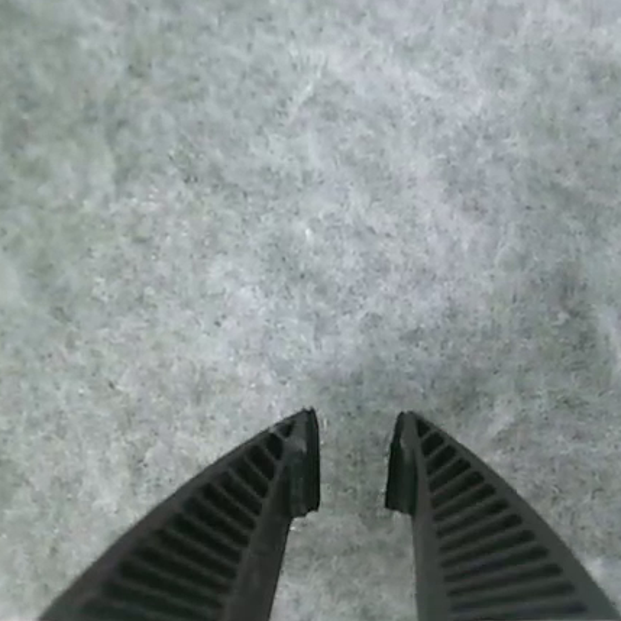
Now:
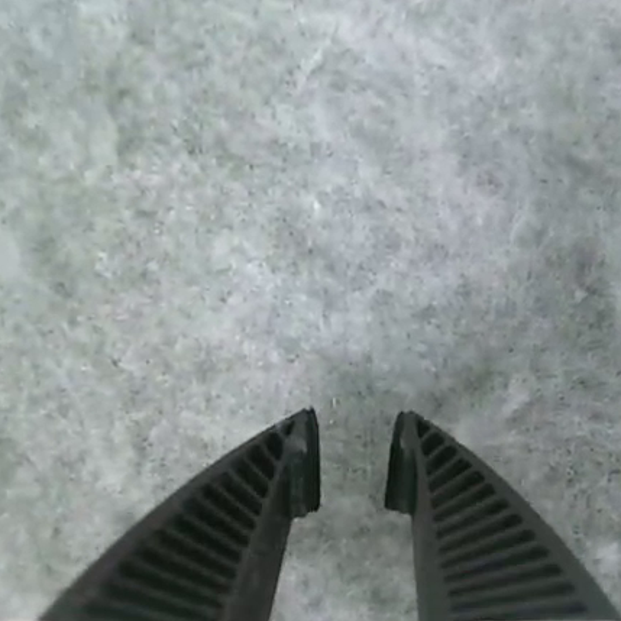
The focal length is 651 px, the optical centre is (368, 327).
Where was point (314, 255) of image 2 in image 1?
[306, 279]
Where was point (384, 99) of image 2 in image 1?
[373, 128]
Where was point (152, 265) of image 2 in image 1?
[149, 290]
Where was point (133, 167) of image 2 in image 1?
[130, 195]
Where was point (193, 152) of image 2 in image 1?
[188, 181]
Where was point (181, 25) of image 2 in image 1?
[177, 58]
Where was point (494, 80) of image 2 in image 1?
[478, 111]
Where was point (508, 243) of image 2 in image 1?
[493, 267]
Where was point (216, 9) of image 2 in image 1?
[210, 43]
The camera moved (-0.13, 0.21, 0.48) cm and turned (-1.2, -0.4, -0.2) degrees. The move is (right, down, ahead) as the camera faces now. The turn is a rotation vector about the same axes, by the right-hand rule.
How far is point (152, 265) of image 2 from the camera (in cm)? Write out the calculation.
Match in image 1: (149, 290)
Lens distortion: small
Without the rotation = (149, 290) rotated by (1.2, 0.4, 0.2) degrees = (154, 276)
Shift in y = 276 − 265 = 11 px
Pixels from centre = 276 − 327 = -51 px
Depth = (focal length × move down − pixels from centre × move ahead) / shift = (651 × 0.21 − (-51) × 0.48) / 11 = (136.71 − (-24.48)) / 11 = 161.19 / 11 = 14.7 cm
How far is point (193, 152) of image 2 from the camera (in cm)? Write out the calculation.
Match in image 1: (188, 181)
Lens distortion: small
Without the rotation = (188, 181) rotated by (1.2, 0.4, 0.2) degrees = (193, 166)
Shift in y = 166 − 152 = 14 px
Pixels from centre = 166 − 327 = -161 px
Depth = (focal length × move down − pixels from centre × move ahead) / shift = (651 × 0.21 − (-161) × 0.48) / 14 = (136.71 − (-77.28)) / 14 = 213.99 / 14 = 15.3 cm
